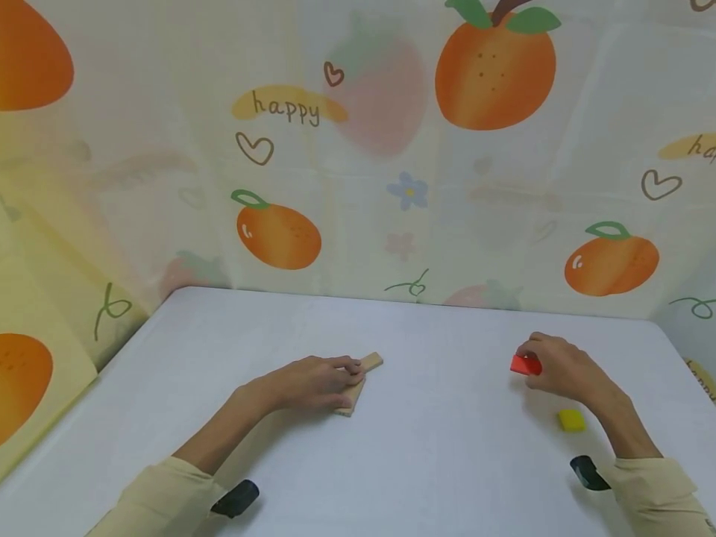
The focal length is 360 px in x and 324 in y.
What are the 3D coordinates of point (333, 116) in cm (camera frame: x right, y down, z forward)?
(-3.3, -23.2, 50.7)

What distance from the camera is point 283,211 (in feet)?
2.118

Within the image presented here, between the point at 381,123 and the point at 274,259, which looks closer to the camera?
the point at 381,123

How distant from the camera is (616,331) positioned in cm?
65.1

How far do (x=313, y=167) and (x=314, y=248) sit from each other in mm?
181

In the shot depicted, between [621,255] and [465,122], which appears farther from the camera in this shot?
[621,255]

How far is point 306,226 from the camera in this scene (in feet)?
2.152

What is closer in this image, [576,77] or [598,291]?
[576,77]

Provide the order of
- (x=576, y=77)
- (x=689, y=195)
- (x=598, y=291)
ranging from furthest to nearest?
(x=598, y=291)
(x=689, y=195)
(x=576, y=77)

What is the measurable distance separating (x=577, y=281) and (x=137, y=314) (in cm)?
82.9

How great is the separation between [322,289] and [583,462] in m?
0.547

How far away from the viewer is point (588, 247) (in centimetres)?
59.1

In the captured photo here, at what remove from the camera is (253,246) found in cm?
72.3

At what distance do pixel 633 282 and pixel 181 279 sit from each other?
0.880 m

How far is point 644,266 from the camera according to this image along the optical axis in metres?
0.570

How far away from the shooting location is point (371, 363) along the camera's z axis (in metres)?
0.611

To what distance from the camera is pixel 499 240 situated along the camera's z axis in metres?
0.604

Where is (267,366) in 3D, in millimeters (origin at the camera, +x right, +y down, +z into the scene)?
(-146, 179, 623)

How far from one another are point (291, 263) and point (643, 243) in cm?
64.1

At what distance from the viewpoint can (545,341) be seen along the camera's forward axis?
1.508ft

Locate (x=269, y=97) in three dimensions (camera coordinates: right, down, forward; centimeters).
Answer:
(-11.7, -25.5, 50.7)

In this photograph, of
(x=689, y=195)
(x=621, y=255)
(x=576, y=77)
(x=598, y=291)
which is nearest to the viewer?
(x=576, y=77)

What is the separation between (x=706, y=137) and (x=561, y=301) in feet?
1.258
